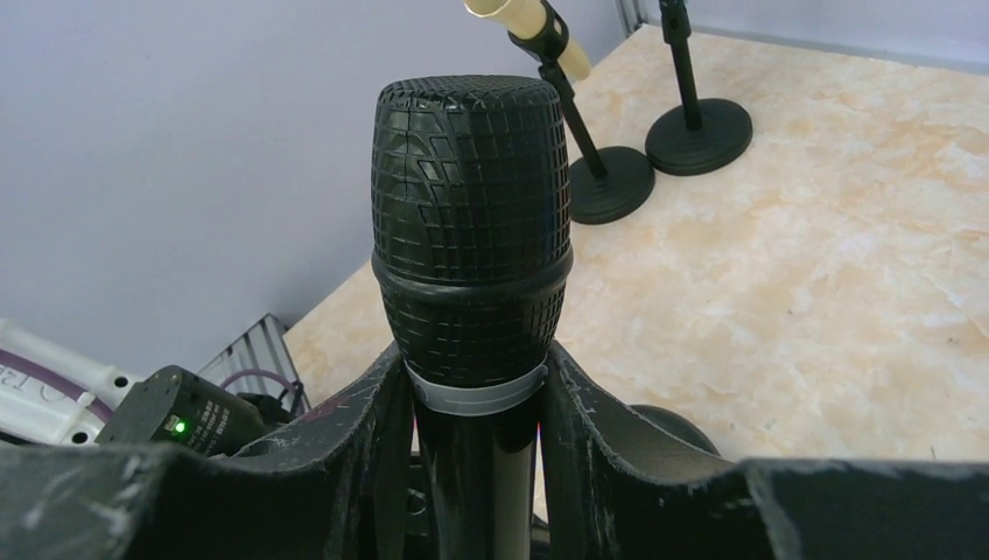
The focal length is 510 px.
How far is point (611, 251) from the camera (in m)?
0.523
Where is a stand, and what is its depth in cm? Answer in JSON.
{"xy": [699, 139], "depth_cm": 53.8}
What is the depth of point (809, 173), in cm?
47.6
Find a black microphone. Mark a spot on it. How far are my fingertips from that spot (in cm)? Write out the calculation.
Where the fingertips would meet: pixel (481, 353), depth ~ 14.9 cm
Black microphone: pixel (471, 261), depth ~ 9.5 cm
Ahead = object depth - fingertip depth = 9.5 - 14.9 = -5.4 cm
Right of the fingertips ~ 0.0 cm
Down from the fingertips ~ -2.5 cm
Distance = sqrt(ahead**2 + right**2 + down**2) = sqrt((-5.4)**2 + 0.0**2 + (-2.5)**2) = 6.0 cm
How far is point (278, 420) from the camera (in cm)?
33.9
